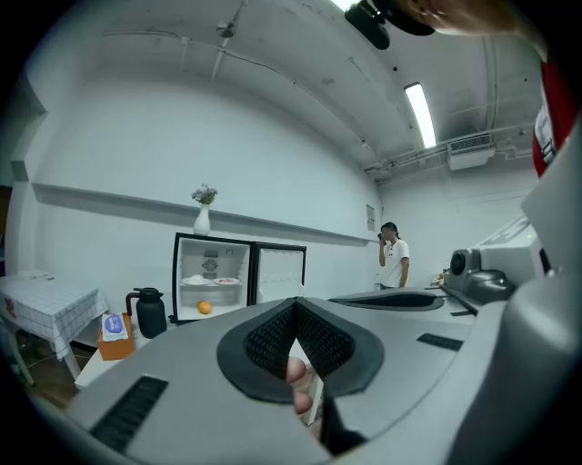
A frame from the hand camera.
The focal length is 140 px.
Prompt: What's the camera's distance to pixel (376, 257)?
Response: ~9.5 ft.

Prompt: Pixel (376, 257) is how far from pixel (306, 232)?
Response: ~7.2 ft.

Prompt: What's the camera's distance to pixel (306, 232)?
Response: ~5.8 ft.

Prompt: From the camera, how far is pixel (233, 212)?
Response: ~3.8 ft.

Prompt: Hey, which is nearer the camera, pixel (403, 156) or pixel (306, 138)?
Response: Pixel (306, 138).

